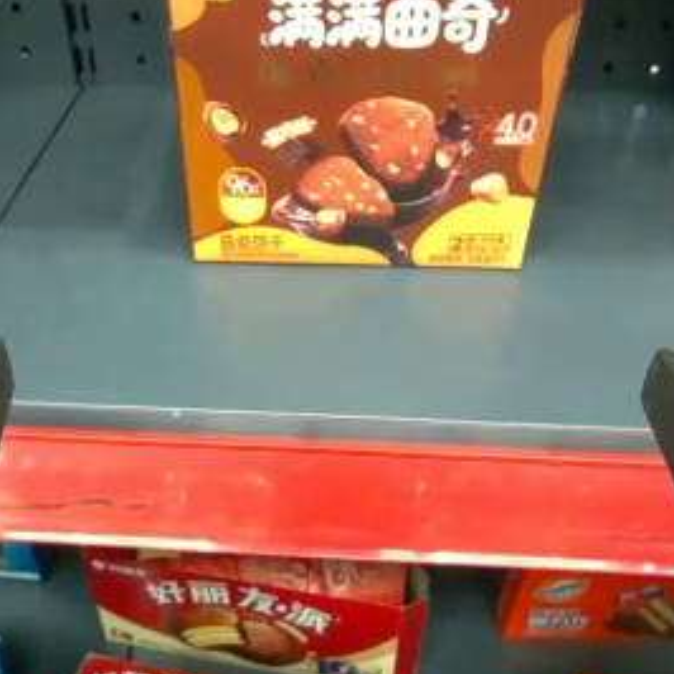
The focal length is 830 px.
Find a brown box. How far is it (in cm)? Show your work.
Location: (356, 92)
Edges: (178, 105), (558, 105)
Span in pixels = 558 - 178 = 380 px
Real span ≈ 13.6 cm
Depth = focal length · real span / span in pixels = 830 · 13.6 / 380 = 29.7 cm
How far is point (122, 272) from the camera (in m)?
0.349
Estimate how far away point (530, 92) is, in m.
0.292
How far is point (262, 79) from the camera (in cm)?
29.5
